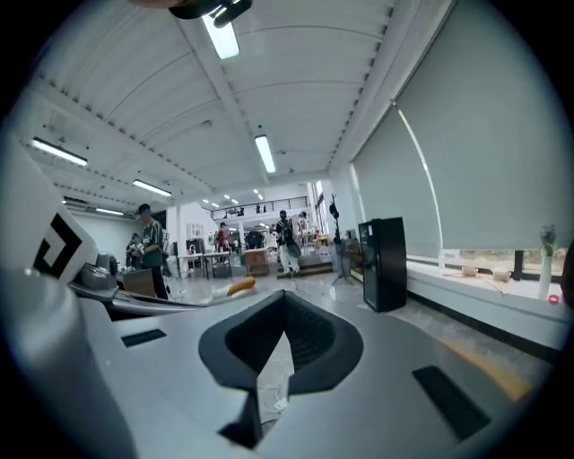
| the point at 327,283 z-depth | 244 cm |
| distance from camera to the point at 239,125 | 169 cm |
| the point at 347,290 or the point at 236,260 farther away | the point at 236,260 |
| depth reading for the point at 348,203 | 298 cm |
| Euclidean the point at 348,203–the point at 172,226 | 593 cm |
